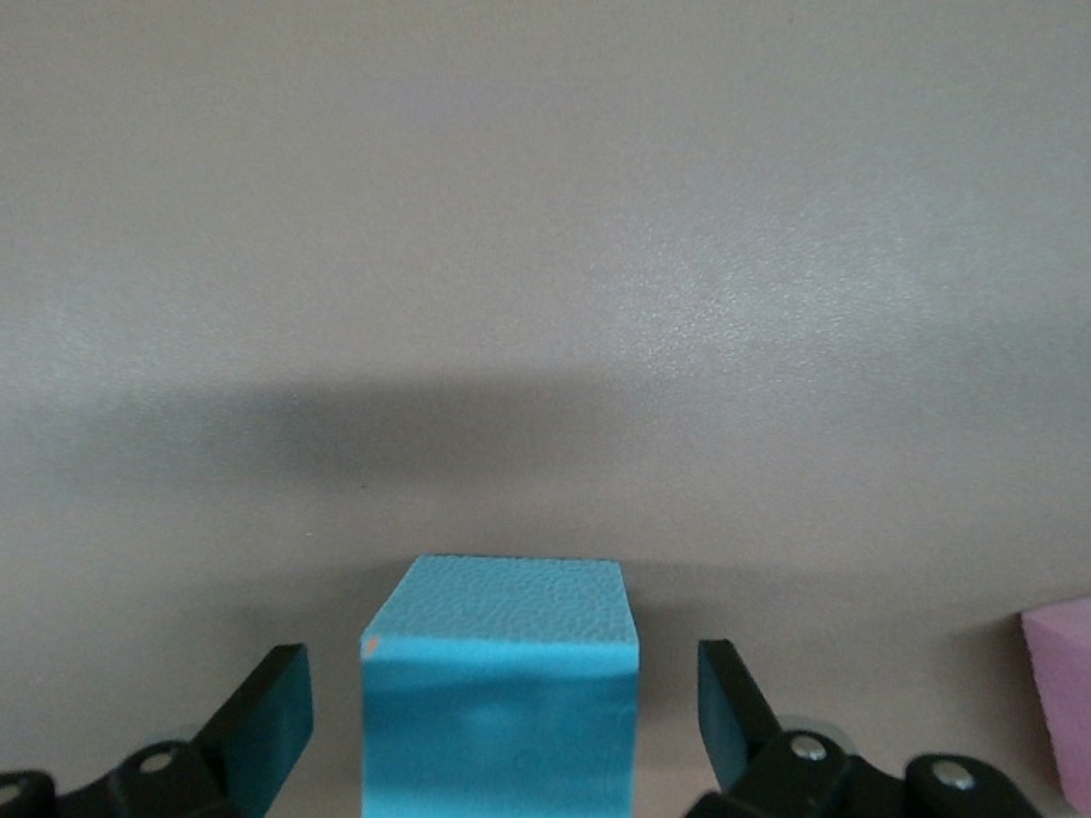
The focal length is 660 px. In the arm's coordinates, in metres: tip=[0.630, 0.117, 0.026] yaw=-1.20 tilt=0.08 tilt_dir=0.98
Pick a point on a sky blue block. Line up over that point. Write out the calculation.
Sky blue block: pixel (500, 682)
Going straight down, the gripper lands at: (505, 651)
Error right in the image ≈ 0.002 m
Error up in the image ≈ 0.006 m, ignoring height (the point only appears below the landing spot because of the viewpoint)
Image right, in the arm's axes = (cos(yaw), sin(yaw)) = (cos(-1.20), sin(-1.20)) = (0.362, -0.932)
Image up, in the arm's axes = (-sin(yaw), cos(yaw)) = (0.932, 0.362)
Move = error right × image right + error up × image up = 0.002 × (0.362, -0.932) + 0.006 × (0.932, 0.362) = (0.006, 0.000) m
Goal = tip + move = (0.630, 0.117) + (0.006, 0.000) = (0.636, 0.117) m
Distance to move = √(0.006² + 0.000²) = 0.006 m
Lined up to begin with (within 0.02 m)? 0.006 < 0.02, so yes
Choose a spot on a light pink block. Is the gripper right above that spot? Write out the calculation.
Light pink block: pixel (1061, 691)
Going straight down, the gripper lands at: (505, 651)
Error right in the image ≈ 0.149 m
Error up in the image ≈ -0.018 m
Image right, in the arm's axes = (cos(yaw), sin(yaw)) = (cos(-1.20), sin(-1.20)) = (0.362, -0.932)
Image up, in the arm's axes = (-sin(yaw), cos(yaw)) = (0.932, 0.362)
Move = error right × image right + error up × image up = 0.149 × (0.362, -0.932) + (-0.018) × (0.932, 0.362) = (0.037, -0.145) m
Goal = tip + move = (0.630, 0.117) + (0.037, -0.145) = (0.667, -0.028) m
Distance to move = √(0.037² + (-0.145)²) = 0.150 m
Lined up (within 0.02 m)? 0.150 ≥ 0.02, so no
